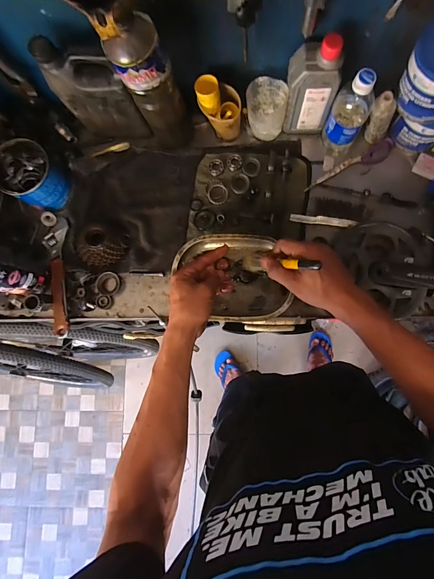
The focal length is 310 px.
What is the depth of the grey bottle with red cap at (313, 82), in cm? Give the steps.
Edges: (326, 34), (318, 132)
Real span ≈ 16.8 cm
Apparent span = √((326 - 318)² + (132 - 34)²) = 98 px
Depth = focal length · real span / apparent span = 310 · 16.8 / 98 = 53.1 cm
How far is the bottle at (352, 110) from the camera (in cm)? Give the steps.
Edges: (371, 68), (330, 149)
Real span ≈ 15.7 cm
Apparent span = √((371 - 330)² + (149 - 68)²) = 91 px
Depth = focal length · real span / apparent span = 310 · 15.7 / 91 = 53.5 cm
